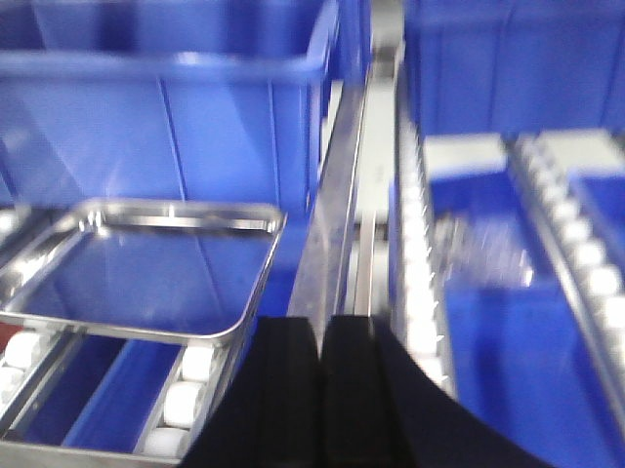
From the viewpoint of this photo, the blue bin @ <167, 126> is 47.3 centimeters away.
From the viewpoint of this photo, the steel rail @ <337, 223> is 48.7 centimeters away.
From the viewpoint of this photo, the spot at pixel <41, 103> is 47.0 centimeters away.
From the viewpoint of this photo, the spot at pixel <28, 258> is 48.5 centimeters away.
From the viewpoint of this photo, the spot at pixel <270, 356> is 10.2 centimeters away.
From the viewpoint of this photo, the spot at pixel <46, 86> is 45.8 centimeters away.
The camera's distance to the spot at pixel <432, 27> is greater than its distance to the spot at pixel <610, 294> by 17.8 centimeters.
The photo places the spot at pixel <30, 81> at a depth of 45.5 centimeters.
